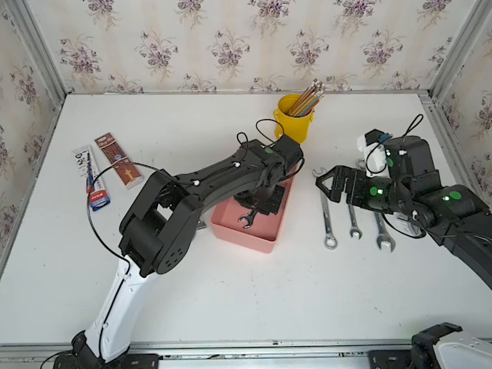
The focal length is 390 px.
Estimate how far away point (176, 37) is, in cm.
112.2
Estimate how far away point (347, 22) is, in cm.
109.8
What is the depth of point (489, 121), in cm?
104.9
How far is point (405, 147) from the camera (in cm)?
60.0
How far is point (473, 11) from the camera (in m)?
1.049
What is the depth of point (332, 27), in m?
1.111
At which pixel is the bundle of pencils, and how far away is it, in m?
(312, 93), 1.010 m
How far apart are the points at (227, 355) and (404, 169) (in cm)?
50.4
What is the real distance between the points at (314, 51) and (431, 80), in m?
0.403
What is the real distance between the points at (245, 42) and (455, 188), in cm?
72.3
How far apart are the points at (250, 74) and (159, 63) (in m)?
0.276
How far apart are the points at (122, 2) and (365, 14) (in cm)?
65.4
